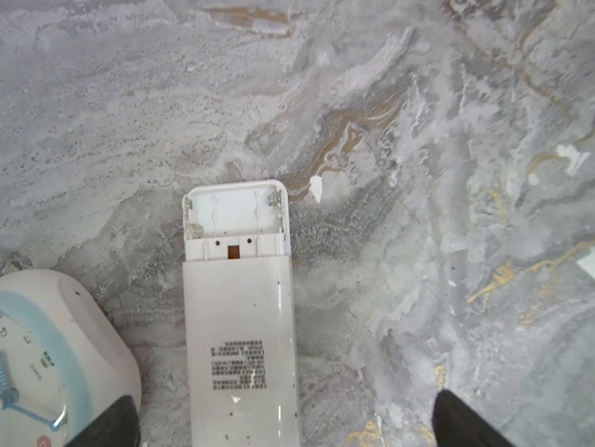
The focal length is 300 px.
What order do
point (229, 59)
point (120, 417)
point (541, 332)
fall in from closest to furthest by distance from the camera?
1. point (120, 417)
2. point (541, 332)
3. point (229, 59)

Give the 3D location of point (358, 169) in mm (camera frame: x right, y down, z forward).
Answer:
(30, -25, 155)

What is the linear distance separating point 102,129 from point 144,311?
10.0cm

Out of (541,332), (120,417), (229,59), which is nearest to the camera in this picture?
(120,417)

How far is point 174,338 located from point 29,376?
6.4cm

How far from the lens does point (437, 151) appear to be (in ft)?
0.498

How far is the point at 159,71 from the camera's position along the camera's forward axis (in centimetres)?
16.9

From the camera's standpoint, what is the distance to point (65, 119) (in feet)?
0.566

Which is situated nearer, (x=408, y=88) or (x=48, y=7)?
(x=408, y=88)

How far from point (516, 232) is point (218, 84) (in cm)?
16.6

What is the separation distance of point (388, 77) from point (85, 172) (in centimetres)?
17.4

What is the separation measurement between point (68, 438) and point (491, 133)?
0.236 metres

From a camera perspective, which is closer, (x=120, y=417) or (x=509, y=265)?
(x=120, y=417)

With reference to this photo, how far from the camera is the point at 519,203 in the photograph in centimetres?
14.6

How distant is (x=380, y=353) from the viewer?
147 mm

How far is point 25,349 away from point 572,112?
0.275 m

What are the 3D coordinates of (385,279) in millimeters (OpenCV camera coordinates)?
(43, 26, 149)

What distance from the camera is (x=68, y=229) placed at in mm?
167

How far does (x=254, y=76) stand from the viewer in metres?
0.164

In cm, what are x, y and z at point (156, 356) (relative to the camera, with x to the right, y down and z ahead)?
(-7.7, 6.8, 15.7)

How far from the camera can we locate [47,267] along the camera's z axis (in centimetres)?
16.7

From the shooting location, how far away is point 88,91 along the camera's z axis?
0.172 metres

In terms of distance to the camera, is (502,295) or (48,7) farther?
(48,7)
